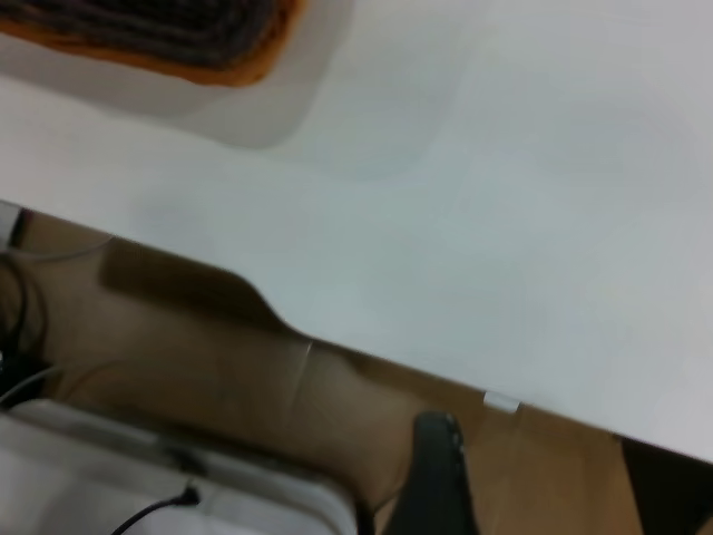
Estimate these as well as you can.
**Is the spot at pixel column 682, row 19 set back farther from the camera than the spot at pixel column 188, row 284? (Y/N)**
N

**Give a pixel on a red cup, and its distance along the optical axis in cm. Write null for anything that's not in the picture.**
null

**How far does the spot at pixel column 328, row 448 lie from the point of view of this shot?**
115.6 centimeters

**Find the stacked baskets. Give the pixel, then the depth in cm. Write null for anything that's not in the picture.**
null

